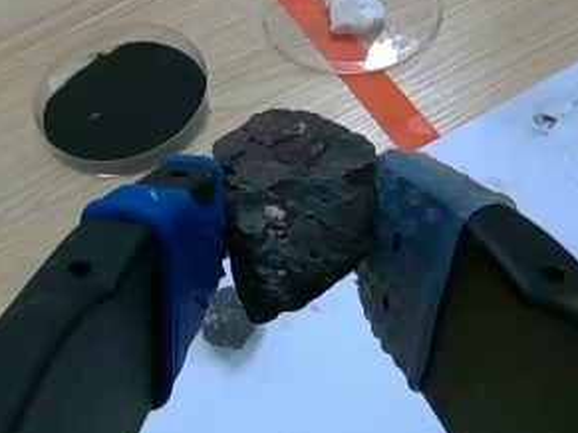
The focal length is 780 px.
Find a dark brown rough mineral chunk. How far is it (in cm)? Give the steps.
Position in the image: (300, 215)
Endpoints: (225, 221), (373, 202)
Apparent size = sqrt((373 - 225)^2 + (221 - 202)^2) = 149 px
True size: about 2.5 cm
Depth = focal length * true size / apparent size = 780 * 2.5 / 149 = 13.1 cm
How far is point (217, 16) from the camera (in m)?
0.415
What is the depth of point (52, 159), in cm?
37.7
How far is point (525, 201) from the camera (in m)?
0.329
